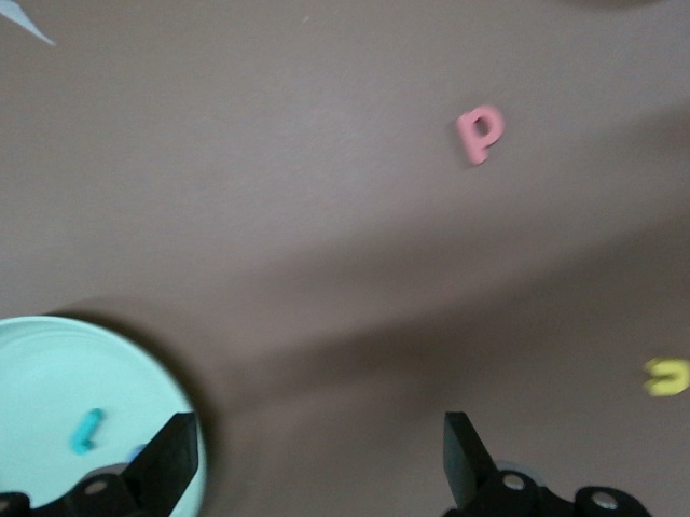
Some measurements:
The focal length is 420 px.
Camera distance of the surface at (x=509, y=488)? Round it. 10 cm.
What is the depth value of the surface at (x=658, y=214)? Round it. 27 cm.
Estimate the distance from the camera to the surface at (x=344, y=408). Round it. 29 cm.
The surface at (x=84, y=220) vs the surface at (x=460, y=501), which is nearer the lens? The surface at (x=460, y=501).
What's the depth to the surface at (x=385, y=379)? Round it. 29 cm.
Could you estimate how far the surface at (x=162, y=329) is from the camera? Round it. 29 cm.
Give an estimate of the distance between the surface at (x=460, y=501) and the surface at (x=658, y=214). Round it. 25 cm.
